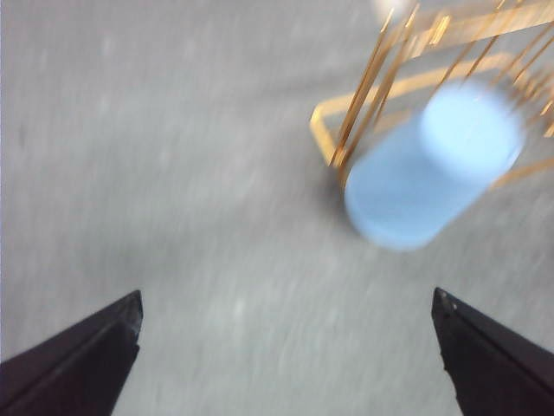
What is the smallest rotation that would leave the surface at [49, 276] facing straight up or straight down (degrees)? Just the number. 0
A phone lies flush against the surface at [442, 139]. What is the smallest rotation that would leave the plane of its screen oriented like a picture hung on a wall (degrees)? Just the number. 86
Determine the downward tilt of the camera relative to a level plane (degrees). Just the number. 71
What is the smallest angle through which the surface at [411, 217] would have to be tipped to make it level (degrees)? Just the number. 82
